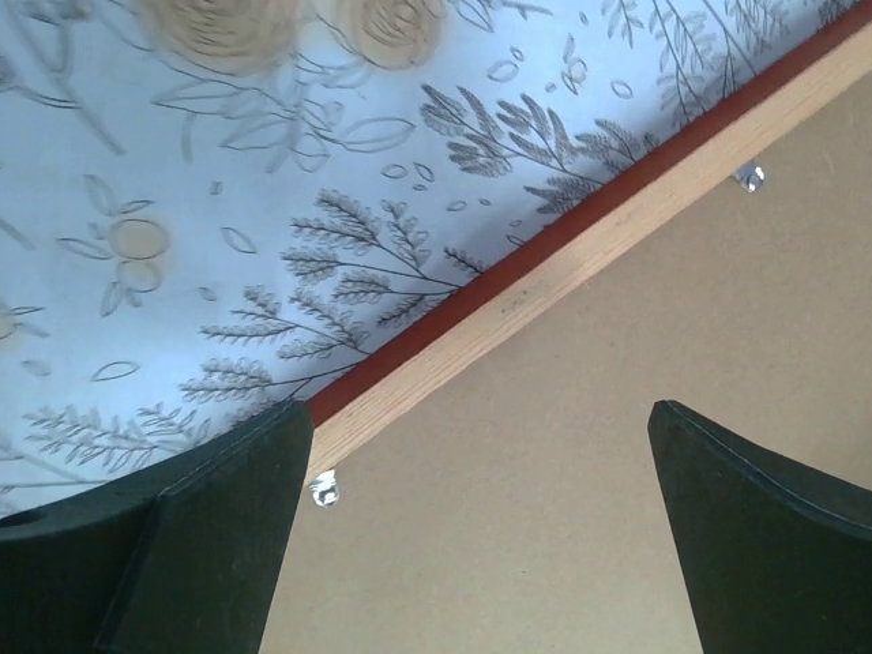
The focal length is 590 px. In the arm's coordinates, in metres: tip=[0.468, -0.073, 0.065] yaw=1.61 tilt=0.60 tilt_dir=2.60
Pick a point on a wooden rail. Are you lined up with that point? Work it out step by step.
Wooden rail: pixel (620, 220)
Going straight down, the gripper lands at: (449, 360)
Error right in the image ~ 0.056 m
Error up in the image ~ 0.039 m
Image right, in the arm's axes = (cos(yaw), sin(yaw)) = (cos(1.61), sin(1.61)) = (-0.039, 0.999)
Image up, in the arm's axes = (-sin(yaw), cos(yaw)) = (-0.999, -0.039)
Move = error right * image right + error up * image up = 0.056 * (-0.039, 0.999) + 0.039 * (-0.999, -0.039) = (-0.041, 0.054) m
Goal = tip + move = (0.468, -0.073) + (-0.041, 0.054) = (0.427, -0.019) m
Length of the move = sqrt((-0.041)**2 + 0.054**2) = 0.068 m
Lined up (within 0.02 m)? 0.068 >= 0.02, so no
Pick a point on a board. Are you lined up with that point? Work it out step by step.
Board: pixel (797, 341)
Going straight down, the gripper lands at: (449, 360)
Error right in the image ~ 0.157 m
Error up in the image ~ -0.021 m (as if seen from straight overhead; perspective puts the point's pixel above the landing spot)
Image right, in the arm's axes = (cos(yaw), sin(yaw)) = (cos(1.61), sin(1.61)) = (-0.039, 0.999)
Image up, in the arm's axes = (-sin(yaw), cos(yaw)) = (-0.999, -0.039)
Move = error right * image right + error up * image up = 0.157 * (-0.039, 0.999) + (-0.021) * (-0.999, -0.039) = (0.015, 0.158) m
Goal = tip + move = (0.468, -0.073) + (0.015, 0.158) = (0.483, 0.085) m
Length of the move = sqrt(0.015**2 + 0.158**2) = 0.159 m
Lined up (within 0.02 m)? 0.159 >= 0.02, so no
